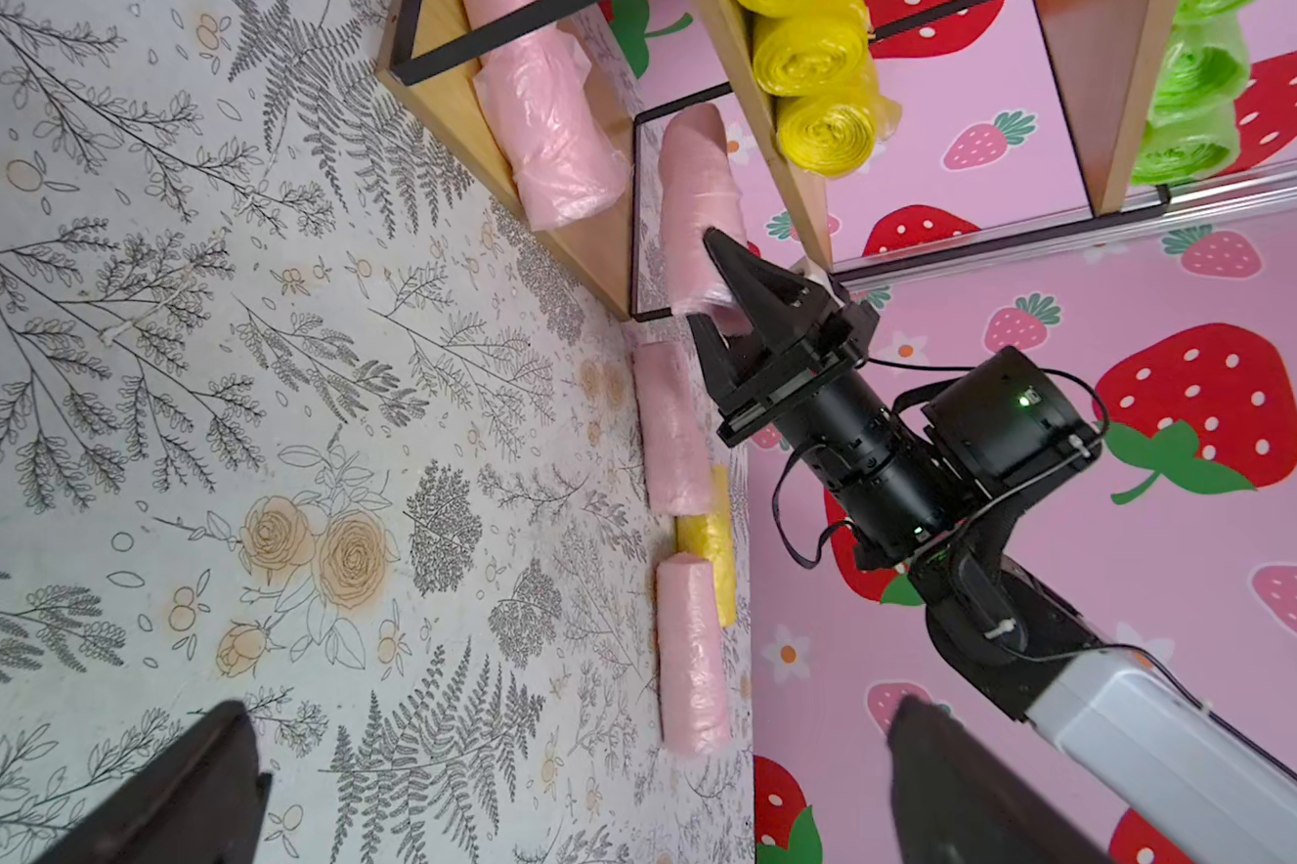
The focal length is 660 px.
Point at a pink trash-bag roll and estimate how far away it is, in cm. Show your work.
Position in the image: (698, 173)
Endpoints: (662, 219), (742, 216)
Span in pixels = sqrt((742 - 662)**2 + (219 - 216)**2) = 80 px
Actual span ~ 5.3 cm
Depth = focal length * actual span / span in pixels = 660 * 5.3 / 80 = 43.7 cm
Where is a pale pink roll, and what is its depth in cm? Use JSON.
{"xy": [698, 727], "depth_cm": 50.0}
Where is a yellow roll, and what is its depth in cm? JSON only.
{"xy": [704, 536], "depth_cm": 56.7}
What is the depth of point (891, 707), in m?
0.699
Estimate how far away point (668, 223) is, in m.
0.414
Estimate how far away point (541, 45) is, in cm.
38.5
